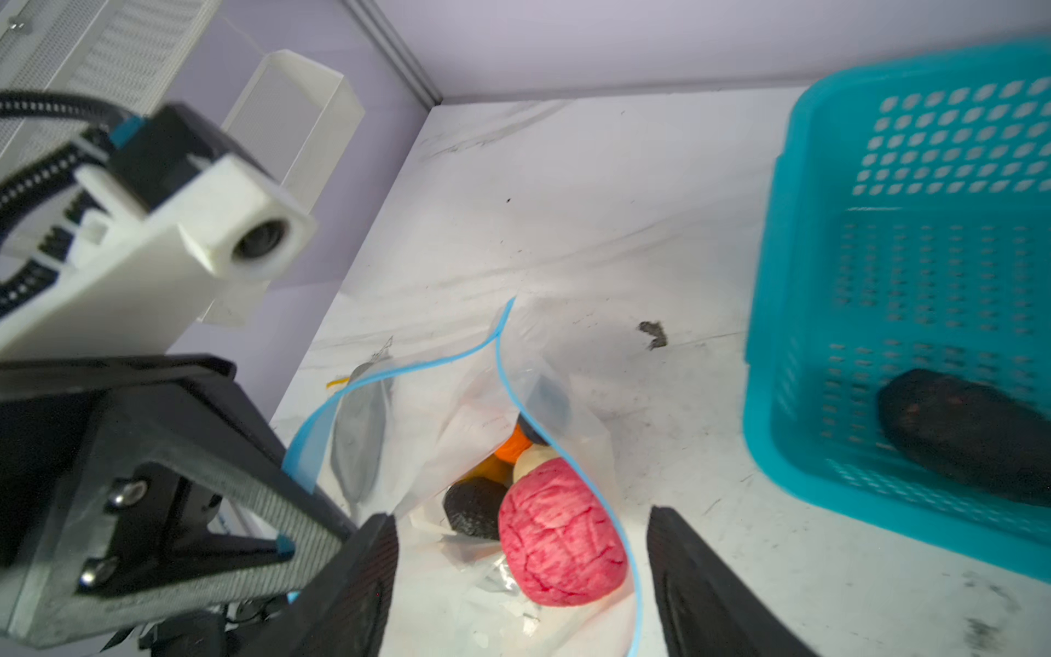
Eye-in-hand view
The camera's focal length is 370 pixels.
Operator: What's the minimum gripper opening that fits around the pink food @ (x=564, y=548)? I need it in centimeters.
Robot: It measures about 5.6 cm.
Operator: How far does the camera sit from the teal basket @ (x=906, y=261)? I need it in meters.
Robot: Estimated at 0.282 m.
